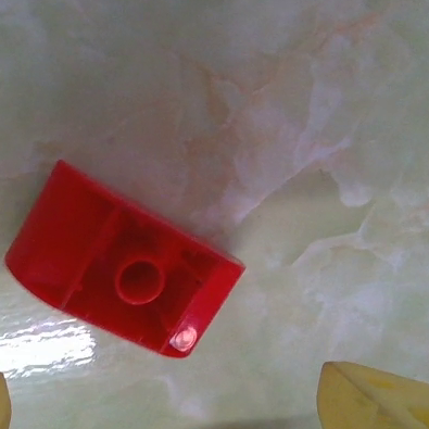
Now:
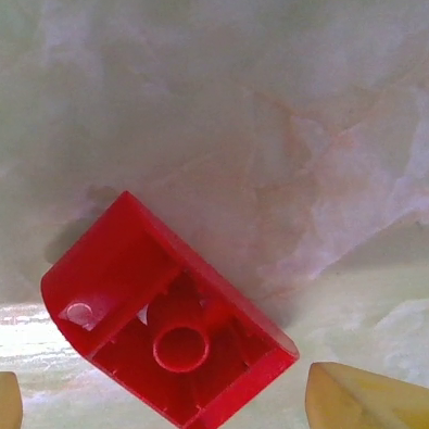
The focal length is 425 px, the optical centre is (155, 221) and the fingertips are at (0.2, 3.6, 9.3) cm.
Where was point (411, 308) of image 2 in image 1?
[320, 246]
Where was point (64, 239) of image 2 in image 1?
[15, 193]
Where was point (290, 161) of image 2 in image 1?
[213, 117]
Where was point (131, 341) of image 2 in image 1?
[94, 285]
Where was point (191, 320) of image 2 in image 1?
[145, 255]
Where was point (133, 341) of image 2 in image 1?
[95, 284]
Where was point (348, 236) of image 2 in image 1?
[265, 183]
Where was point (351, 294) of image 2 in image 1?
[272, 235]
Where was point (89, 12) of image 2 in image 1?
out of view
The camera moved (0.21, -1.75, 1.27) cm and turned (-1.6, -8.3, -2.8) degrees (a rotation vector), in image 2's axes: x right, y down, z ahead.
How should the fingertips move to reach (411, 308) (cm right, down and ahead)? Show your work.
Same point in image 1: (320, 246)
Lens distortion: small
With the camera's turn undone = (320, 246) rotated by (1.6, 8.3, 2.8) degrees = (394, 246)
Parallax in y = 246 - 308 = -62 px
Pixels from centre = 246 - 221 = 25 px
Depth = (focal length * move down - pixels from centre * move ahead) / parallax = (425 * (-1.75) - 25 * 1.27) / (-62) = (-743.75 - 31.75) / (-62) = -775.5 / (-62) = 12.5 cm
Right of the camera = (x - centre x) * depth / focal length = (411 - 155) * 12.5 / 425 = 7.5 cm
Down from the camera = (y - centre y) * depth / focal length = (308 - 221) * 12.5 / 425 = 2.6 cm
From the fingertips = (right, down, depth) - fingertips = (7.5, 2.6, 12.5) - (0.2, 3.6, 9.3) = (7.3, -1.0, 3.2) cm
Between the fingers? no
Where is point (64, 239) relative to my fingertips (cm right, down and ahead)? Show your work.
Same point in image 1: (15, 193)
Lens distortion: small
With the camera's turn undone = (15, 193) rotated by (1.6, 8.3, 2.8) degrees = (82, 177)
Parallax in y = 177 - 239 = -62 px
Pixels from centre = 177 - 221 = -44 px
Depth = (focal length * move down - pixels from centre * move ahead) / parallax = (425 * (-1.75) - (-44) * 1.27) / (-62) = (-743.75 - (-55.88)) / (-62) = -687.87 / (-62) = 11.1 cm
Right of the camera = (x - centre x) * depth / focal length = (64 - 155) * 11.1 / 425 = -2.4 cm
Down from the camera = (y - centre y) * depth / focal length = (239 - 221) * 11.1 / 425 = 0.5 cm
From the fingertips = (right, down, depth) - fingertips = (-2.4, 0.5, 11.1) - (0.2, 3.6, 9.3) = (-2.6, -3.1, 1.8) cm
Between the fingers? no
